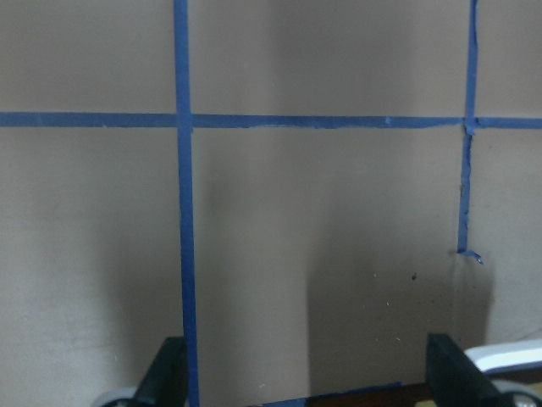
the point at 152,69 → the point at 323,381 length (inches)	11.3
distance camera to the point at 152,69 (inches)	11.2
camera depth of the point at 149,221 (inches)	11.6
farther object (the point at 372,163 | the point at 60,296)	point at 372,163
estimated depth of the point at 128,328 (inches)	11.7
3D dist the point at 128,328 to the point at 372,163 (inches)	9.2
